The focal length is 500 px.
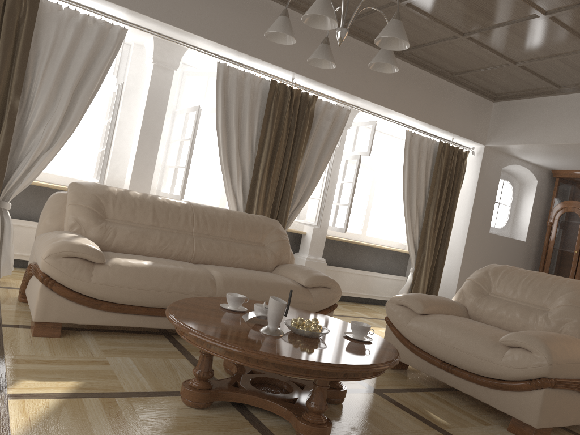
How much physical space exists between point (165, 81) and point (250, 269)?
2.09m

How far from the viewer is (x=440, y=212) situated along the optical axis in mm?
6229

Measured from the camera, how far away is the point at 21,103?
12.7 ft

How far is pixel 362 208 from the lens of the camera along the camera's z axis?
679 cm

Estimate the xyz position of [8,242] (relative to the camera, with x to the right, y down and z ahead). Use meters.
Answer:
(-2.17, 0.19, 3.86)

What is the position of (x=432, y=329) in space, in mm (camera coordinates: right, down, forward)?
(944, 741, 3327)

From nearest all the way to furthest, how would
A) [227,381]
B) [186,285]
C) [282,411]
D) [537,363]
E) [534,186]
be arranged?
[282,411] < [227,381] < [537,363] < [186,285] < [534,186]

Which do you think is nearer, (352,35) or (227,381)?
(227,381)

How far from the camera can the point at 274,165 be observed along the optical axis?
4.95 meters

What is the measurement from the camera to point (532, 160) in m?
6.60

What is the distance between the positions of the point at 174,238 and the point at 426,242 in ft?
11.4

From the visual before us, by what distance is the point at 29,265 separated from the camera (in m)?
3.20

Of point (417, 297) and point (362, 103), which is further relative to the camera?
point (362, 103)

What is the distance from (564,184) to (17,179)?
21.6 feet

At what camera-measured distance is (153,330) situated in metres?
3.39

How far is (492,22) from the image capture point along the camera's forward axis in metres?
4.28

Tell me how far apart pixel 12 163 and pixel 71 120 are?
1.82ft

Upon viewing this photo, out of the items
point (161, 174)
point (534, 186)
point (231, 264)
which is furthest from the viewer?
point (534, 186)

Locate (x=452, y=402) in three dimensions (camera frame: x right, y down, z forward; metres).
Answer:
(1.01, 1.15, 3.11)

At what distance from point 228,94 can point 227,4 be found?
30.9 inches

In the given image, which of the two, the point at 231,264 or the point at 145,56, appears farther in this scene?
the point at 145,56

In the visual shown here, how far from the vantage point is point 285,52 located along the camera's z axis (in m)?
4.74

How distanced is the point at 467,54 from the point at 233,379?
413 centimetres
